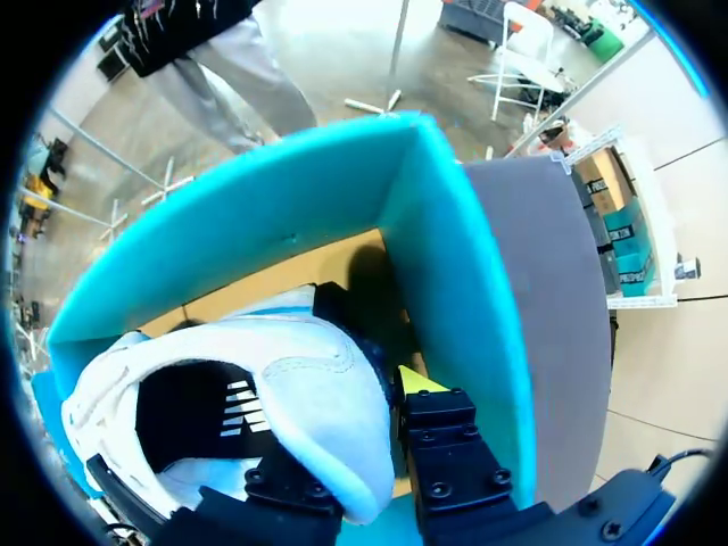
**Question:** how far apart point 354,274 and point 539,142
[A] 1.337 m
[B] 0.719 m
[C] 0.386 m
[D] 0.208 m
**Answer:** A

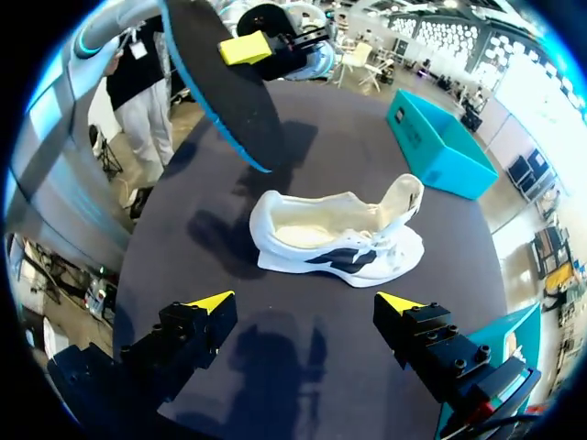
**Question:** how far apart point 329,306 and point 398,219
[A] 0.174 m
[B] 0.266 m
[C] 0.407 m
**Answer:** A

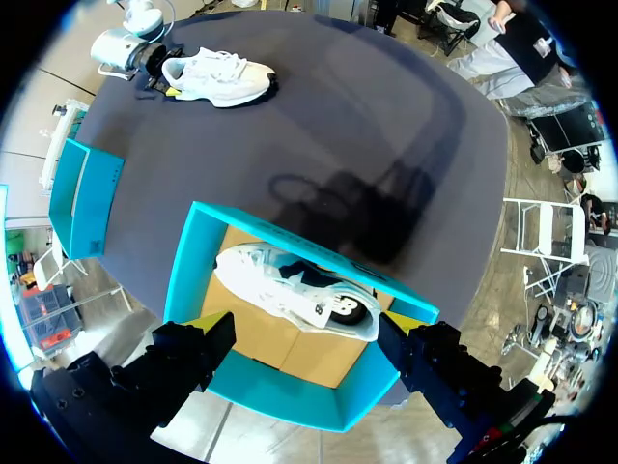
**Question:** how far apart point 276,255 and point 395,346
[A] 0.504 m
[B] 0.135 m
[C] 0.070 m
[D] 0.261 m
**Answer:** D

